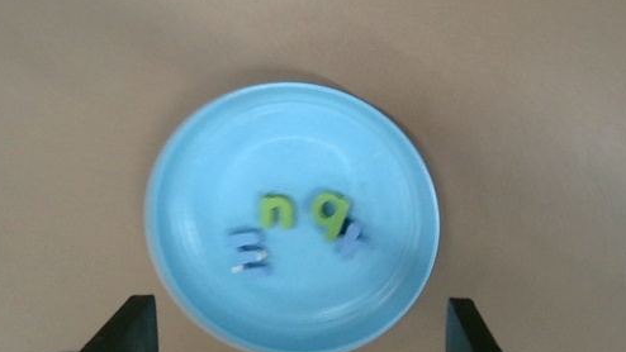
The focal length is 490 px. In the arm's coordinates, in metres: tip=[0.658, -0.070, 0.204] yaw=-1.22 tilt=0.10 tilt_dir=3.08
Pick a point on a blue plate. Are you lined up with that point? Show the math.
Blue plate: at (298, 141)
Where the gripper would land: (328, 180)
Gap right in the picture: about -0.021 m
Gap up in the picture: about 0.028 m
Picture right, in the arm's axes = (cos(yaw), sin(yaw)) = (cos(-1.22), sin(-1.22)) = (0.344, -0.939)
Picture up, in the arm's axes = (-sin(yaw), cos(yaw)) = (0.939, 0.344)
Move = gap right * picture right + gap up * picture up = -0.021 * (0.344, -0.939) + 0.028 * (0.939, 0.344) = (0.019, 0.029) m
New position = tip + move = (0.658, -0.070) + (0.019, 0.029) = (0.677, -0.041) m
Distance to move = sqrt(0.019^2 + 0.029^2) = 0.035 m
Lined up (within 0.02 m)? 0.035 >= 0.02, so no
